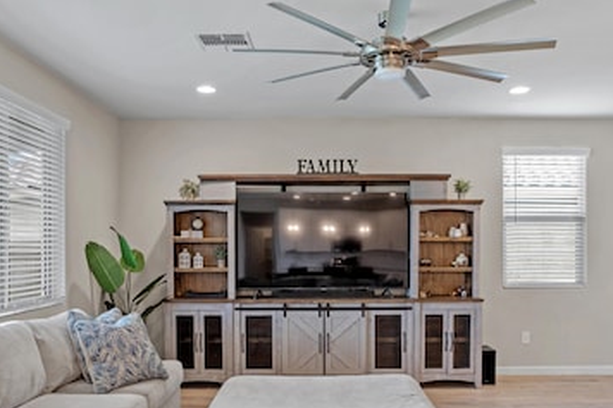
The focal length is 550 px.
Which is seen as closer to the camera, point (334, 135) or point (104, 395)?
point (104, 395)

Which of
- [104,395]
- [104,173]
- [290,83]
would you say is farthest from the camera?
[104,173]

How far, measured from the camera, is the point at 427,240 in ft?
17.7

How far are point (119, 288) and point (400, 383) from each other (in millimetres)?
3083

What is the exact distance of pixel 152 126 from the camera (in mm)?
5781

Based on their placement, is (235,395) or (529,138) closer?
(235,395)

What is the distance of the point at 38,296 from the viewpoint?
4072mm

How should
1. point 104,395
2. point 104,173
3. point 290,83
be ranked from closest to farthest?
point 104,395 < point 290,83 < point 104,173

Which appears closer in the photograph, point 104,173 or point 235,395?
point 235,395

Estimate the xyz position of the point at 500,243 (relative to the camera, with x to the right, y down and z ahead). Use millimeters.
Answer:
(1993, 422, 5621)

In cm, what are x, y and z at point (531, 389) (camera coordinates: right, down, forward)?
(205, 170, 483)

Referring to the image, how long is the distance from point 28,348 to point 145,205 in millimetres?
2807

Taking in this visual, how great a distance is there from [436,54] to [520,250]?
3426 mm

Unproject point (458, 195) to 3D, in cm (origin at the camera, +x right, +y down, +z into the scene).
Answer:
(151, -7, 546)

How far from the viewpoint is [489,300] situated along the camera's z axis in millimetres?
5557

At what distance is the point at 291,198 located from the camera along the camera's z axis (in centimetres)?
545

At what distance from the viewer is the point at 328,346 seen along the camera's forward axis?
5030 mm

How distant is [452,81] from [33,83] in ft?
10.1

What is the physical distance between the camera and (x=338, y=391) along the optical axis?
10.3 feet

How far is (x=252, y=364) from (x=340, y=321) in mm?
922

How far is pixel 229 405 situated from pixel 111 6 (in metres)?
2.24

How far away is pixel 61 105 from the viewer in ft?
14.6

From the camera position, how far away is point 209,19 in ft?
10.8
